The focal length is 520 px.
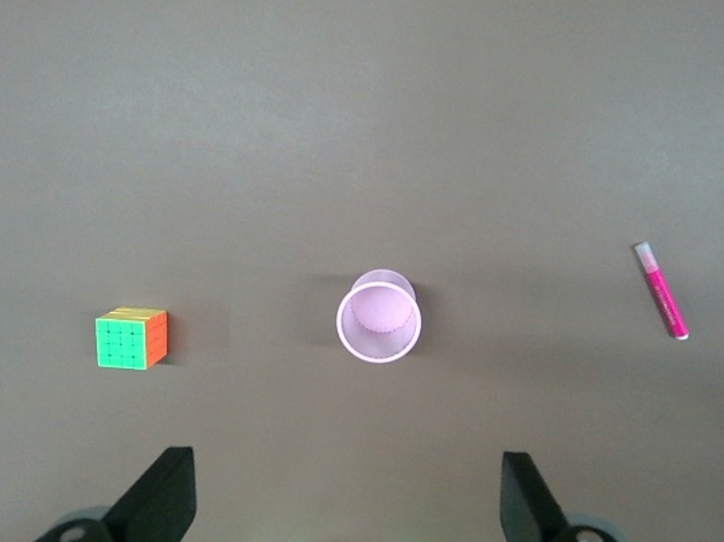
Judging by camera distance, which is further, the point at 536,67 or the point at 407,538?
the point at 407,538

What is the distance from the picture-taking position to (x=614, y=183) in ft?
1.986

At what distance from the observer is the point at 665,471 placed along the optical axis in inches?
25.89

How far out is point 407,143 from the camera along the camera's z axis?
61.7 cm

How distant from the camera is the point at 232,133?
2.068ft

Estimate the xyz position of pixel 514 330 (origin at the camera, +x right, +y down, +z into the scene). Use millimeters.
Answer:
(191, 74, 643)

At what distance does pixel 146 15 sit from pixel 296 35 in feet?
0.579

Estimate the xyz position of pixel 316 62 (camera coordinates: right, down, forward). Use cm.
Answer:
(-5.2, -24.0, 61.0)

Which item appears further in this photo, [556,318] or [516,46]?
[556,318]

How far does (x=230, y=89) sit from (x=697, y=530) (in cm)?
82.5

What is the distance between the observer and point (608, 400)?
0.648 metres

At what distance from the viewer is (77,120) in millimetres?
641

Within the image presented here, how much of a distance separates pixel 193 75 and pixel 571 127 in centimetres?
44.5

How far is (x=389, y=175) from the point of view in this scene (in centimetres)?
62.4

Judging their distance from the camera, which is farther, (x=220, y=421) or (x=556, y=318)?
(x=220, y=421)

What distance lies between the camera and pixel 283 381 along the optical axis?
0.677 metres

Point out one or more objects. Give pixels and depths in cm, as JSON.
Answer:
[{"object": "pink cup", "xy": [377, 316], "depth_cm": 64.1}]

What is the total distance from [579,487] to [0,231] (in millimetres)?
817
